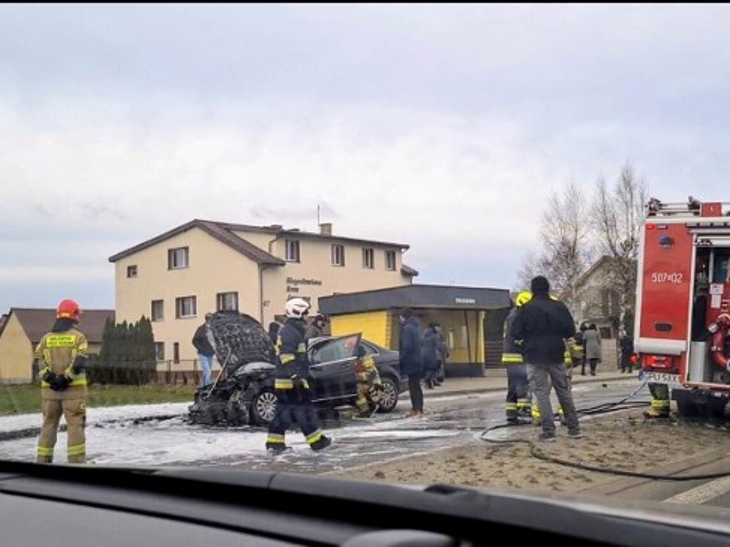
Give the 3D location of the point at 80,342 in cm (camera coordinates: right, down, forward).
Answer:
(-288, 70, 917)

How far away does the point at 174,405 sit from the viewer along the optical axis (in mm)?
17979

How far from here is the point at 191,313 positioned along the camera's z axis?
30.7m

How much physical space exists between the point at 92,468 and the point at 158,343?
69.5 ft

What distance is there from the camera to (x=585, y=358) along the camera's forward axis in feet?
77.7

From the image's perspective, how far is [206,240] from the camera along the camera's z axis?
32.2 metres

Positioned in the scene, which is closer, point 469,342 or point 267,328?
point 267,328

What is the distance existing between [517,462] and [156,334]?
54.8 ft

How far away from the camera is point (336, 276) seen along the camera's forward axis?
33330mm

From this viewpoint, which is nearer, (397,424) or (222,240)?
(397,424)

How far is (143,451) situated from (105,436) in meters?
2.56

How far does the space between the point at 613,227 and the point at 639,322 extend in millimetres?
8600

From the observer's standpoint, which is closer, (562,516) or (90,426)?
(562,516)

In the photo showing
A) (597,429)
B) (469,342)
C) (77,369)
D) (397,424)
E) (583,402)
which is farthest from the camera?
(469,342)

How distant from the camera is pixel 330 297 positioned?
28215mm

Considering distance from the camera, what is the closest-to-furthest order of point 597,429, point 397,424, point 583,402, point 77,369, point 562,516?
1. point 562,516
2. point 77,369
3. point 597,429
4. point 397,424
5. point 583,402

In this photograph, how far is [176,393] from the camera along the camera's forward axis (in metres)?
20.2

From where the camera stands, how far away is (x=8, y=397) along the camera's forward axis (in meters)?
13.4

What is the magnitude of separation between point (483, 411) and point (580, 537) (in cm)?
1446

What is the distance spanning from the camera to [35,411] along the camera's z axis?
33.9 ft

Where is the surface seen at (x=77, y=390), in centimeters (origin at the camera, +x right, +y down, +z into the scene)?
(-288, 117, 907)

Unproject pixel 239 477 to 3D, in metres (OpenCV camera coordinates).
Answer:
(-0.29, 0.46, 2.07)

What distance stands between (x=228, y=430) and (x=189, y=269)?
19158 mm
